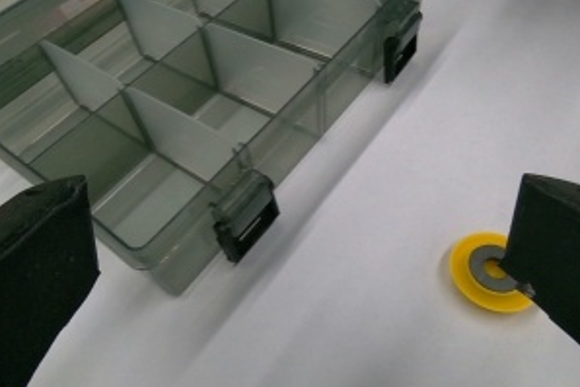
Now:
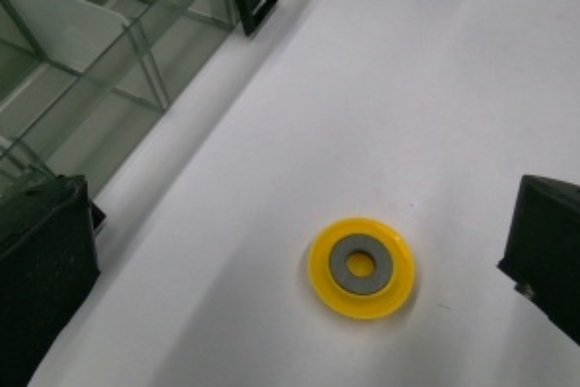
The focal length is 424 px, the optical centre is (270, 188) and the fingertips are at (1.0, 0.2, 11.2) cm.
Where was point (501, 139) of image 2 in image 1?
out of view
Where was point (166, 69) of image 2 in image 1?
[327, 105]
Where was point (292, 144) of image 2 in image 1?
[428, 171]
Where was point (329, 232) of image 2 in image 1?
[468, 241]
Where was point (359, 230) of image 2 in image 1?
[494, 242]
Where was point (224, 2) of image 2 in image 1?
[372, 56]
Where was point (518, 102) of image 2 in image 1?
out of view
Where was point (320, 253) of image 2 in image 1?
[460, 256]
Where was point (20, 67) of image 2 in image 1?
[198, 96]
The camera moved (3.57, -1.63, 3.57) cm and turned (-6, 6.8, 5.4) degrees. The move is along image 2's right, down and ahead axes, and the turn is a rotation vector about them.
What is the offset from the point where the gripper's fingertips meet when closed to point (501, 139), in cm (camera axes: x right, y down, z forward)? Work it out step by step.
In image 1: out of view, so can't triangulate
Estimated depth ~ 14.4 cm
Right of the camera = (x - centre x) * depth / focal length = (501 - 270) * 14.4 / 424 = 7.8 cm
Down from the camera = (y - centre y) * depth / focal length = (139 - 188) * 14.4 / 424 = -1.7 cm
Offset = (right, down, depth) - fingertips = (7.8, -1.7, 14.4) - (1.0, 0.2, 11.2) = (6.8, -1.9, 3.2) cm
Between the fingers? no
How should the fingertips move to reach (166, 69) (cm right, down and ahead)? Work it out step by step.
In image 1: (327, 105)
Lens distortion: small
Without the rotation = (327, 105) rotated by (6, -6.8, -5.4) degrees = (267, 56)
Parallax in x = 267 - 166 = 101 px
Pixels from centre = 267 - 270 = -3 px
Depth = (focal length * move right - pixels from centre * move ahead) / parallax = (424 * 3.57 - (-3) * 3.57) / 101 = (1513.68 - (-10.71)) / 101 = 1524.39 / 101 = 15.1 cm
Right of the camera = (x - centre x) * depth / focal length = (166 - 270) * 15.1 / 424 = -3.7 cm
Down from the camera = (y - centre y) * depth / focal length = (69 - 188) * 15.1 / 424 = -4.2 cm
Offset = (right, down, depth) - fingertips = (-3.7, -4.2, 15.1) - (1.0, 0.2, 11.2) = (-4.7, -4.4, 3.9) cm
Between the fingers? no
